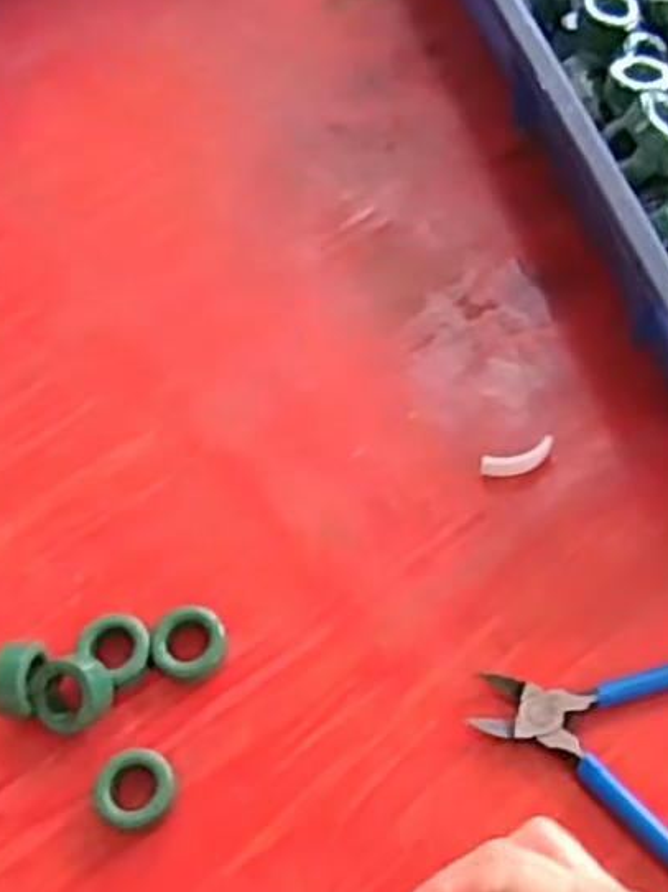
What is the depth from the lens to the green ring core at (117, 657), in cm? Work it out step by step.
Edges: (91, 621), (146, 674)
Real size parallel to the image plane ≈ 3.2 cm
Apparent size = √((146 - 91)² + (674 - 621)²) = 76 px
Focal length ≈ 1090 px
Distance from the camera = focal length · real size / apparent size = 1090 · 3.2 / 76 = 45.9 cm
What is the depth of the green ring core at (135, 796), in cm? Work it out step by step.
Edges: (92, 790), (178, 790)
Real size parallel to the image plane ≈ 3.4 cm
Apparent size = 178 - 92 = 86 px
Distance from the camera = focal length · real size / apparent size = 1090 · 3.4 / 86 = 43.1 cm
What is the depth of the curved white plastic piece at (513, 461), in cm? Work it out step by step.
Edges: (478, 472), (553, 447)
Real size parallel to the image plane ≈ 3.7 cm
Apparent size = √((553 - 478)² + (472 - 447)²) = 79 px
Distance from the camera = focal length · real size / apparent size = 1090 · 3.7 / 79 = 51.1 cm
